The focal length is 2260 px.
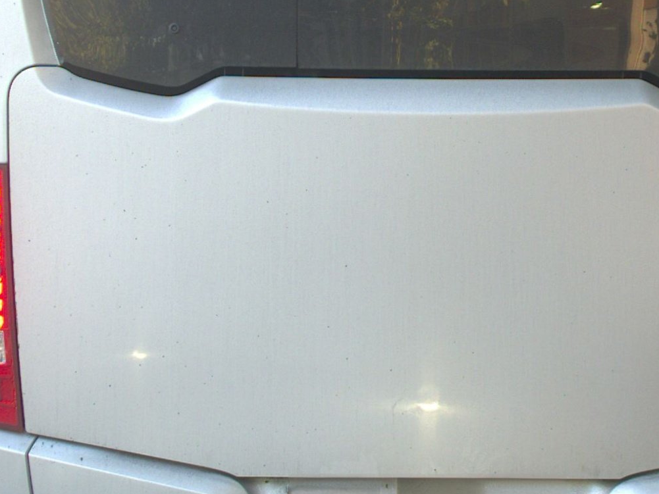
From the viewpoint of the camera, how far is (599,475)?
18.9 feet

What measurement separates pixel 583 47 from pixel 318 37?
2.19 ft

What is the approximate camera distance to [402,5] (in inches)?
227

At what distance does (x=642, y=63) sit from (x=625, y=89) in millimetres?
107

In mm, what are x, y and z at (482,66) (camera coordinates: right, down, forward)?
(387, -456, 5721)

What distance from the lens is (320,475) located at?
5.74 m

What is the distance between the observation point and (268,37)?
5.70m

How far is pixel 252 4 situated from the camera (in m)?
5.72

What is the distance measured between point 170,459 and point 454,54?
1.25m

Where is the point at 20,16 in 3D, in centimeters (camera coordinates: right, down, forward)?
(-79, -59, 574)

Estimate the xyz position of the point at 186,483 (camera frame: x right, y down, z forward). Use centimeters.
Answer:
(-36, 60, 575)

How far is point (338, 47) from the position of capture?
227 inches

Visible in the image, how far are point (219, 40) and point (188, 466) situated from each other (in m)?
1.08

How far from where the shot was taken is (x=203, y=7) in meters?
5.70

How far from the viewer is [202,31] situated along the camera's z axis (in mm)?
5701

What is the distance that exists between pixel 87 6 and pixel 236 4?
1.23ft

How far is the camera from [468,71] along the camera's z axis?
5.73 meters

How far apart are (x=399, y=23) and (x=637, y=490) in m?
1.32
